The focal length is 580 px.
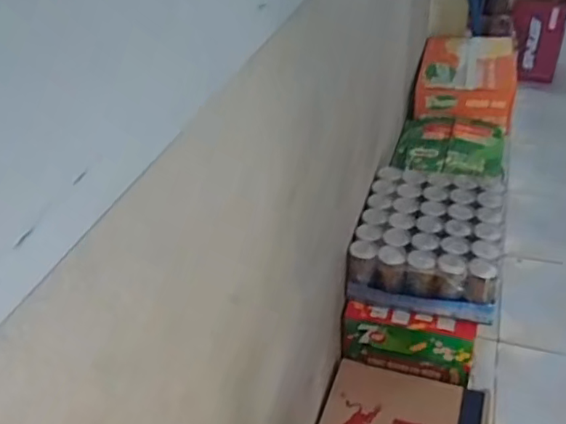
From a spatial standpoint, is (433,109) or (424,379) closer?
(424,379)

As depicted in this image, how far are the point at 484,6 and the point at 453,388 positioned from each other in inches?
67.70

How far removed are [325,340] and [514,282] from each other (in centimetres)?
101.6

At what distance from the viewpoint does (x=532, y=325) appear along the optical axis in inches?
68.49

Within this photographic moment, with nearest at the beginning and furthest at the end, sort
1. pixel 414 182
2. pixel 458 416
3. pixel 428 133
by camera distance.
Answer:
pixel 458 416
pixel 414 182
pixel 428 133

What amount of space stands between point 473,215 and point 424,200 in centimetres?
9.6

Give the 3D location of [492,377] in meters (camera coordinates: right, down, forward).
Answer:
(0.580, 0.457, 1.616)

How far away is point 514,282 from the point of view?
185.9cm

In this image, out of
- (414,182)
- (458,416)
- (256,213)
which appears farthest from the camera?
(414,182)

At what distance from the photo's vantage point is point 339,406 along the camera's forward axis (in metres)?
1.007

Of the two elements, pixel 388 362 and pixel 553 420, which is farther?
pixel 553 420

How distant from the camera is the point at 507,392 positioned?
158.3 centimetres

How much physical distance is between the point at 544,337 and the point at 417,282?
87.1 cm

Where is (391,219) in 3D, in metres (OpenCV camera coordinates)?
(0.209, 0.015, 1.128)

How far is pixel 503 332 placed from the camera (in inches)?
66.85

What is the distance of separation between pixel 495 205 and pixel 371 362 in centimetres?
38.3

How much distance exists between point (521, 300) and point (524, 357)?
24.6cm

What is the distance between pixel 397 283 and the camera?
41.16 inches

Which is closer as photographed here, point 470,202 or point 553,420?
point 470,202

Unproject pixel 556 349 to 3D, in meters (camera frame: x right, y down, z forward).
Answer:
(0.773, 0.390, 1.661)

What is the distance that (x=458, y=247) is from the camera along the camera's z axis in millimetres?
1052

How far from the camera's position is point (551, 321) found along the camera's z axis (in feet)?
5.971

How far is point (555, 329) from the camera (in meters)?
1.735
